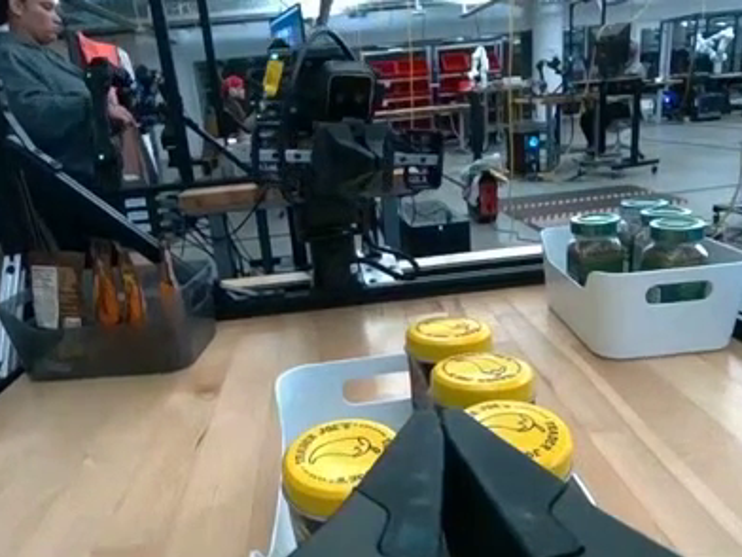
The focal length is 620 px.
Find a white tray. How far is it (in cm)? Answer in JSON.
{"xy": [631, 328], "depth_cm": 53.5}
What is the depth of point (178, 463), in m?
0.456
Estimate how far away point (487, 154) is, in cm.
503.0
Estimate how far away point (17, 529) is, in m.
0.397
